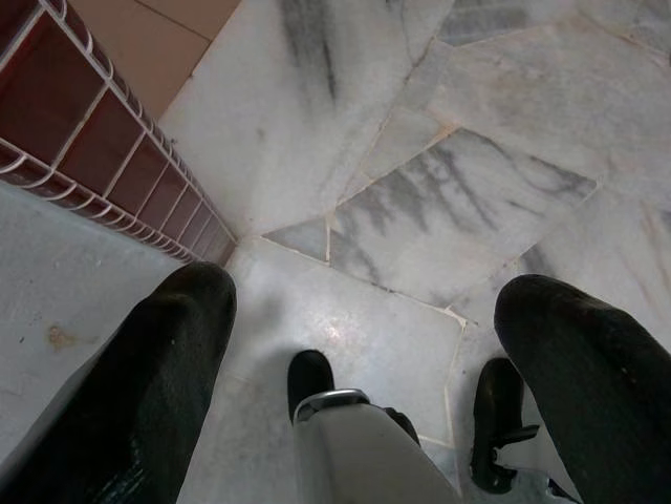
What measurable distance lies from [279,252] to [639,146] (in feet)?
2.166

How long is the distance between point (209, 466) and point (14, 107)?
57.6 cm

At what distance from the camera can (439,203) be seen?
2.314 feet

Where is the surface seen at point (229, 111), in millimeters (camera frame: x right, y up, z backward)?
(-184, 233, -693)

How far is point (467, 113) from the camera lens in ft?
2.403

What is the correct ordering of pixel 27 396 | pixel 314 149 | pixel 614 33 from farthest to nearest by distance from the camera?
pixel 614 33 → pixel 314 149 → pixel 27 396

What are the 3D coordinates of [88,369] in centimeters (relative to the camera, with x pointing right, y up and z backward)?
(-3.7, -1.7, -6.2)

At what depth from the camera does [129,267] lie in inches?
15.12

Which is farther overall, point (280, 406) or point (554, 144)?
point (554, 144)

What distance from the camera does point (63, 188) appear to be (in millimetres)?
208

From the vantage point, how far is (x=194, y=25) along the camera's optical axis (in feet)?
2.345

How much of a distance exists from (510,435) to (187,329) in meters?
0.642

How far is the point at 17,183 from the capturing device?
186 millimetres

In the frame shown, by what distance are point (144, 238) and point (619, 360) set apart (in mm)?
338

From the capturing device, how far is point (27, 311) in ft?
0.917

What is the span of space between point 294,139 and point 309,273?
0.732 feet

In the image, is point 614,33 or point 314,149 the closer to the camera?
point 314,149

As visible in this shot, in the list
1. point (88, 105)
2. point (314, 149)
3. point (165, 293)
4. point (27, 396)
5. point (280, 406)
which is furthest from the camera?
point (314, 149)

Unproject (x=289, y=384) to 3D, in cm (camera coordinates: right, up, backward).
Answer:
(-7.5, -19.2, -62.7)

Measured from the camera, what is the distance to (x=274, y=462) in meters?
0.616

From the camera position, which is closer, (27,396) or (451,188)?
(27,396)

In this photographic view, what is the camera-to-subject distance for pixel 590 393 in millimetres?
70

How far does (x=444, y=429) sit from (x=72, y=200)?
60.0cm
